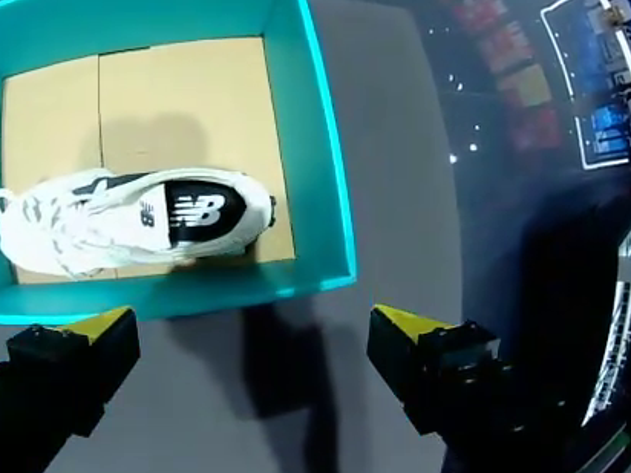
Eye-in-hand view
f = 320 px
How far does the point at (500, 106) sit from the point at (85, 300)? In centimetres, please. 72.9 centimetres.
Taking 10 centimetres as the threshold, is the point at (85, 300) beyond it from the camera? Yes.
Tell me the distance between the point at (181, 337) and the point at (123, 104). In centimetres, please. 28.3 centimetres.
